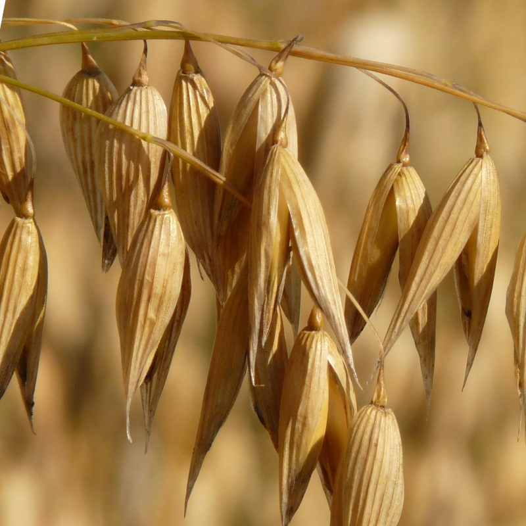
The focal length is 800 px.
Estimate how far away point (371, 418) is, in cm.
7.0
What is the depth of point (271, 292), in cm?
6.6
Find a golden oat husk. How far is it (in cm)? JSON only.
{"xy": [480, 256], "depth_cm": 7.3}
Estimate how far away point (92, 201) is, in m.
0.08
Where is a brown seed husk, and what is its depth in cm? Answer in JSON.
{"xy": [149, 292], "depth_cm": 6.8}
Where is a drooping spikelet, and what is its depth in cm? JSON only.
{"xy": [454, 242], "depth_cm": 7.1}
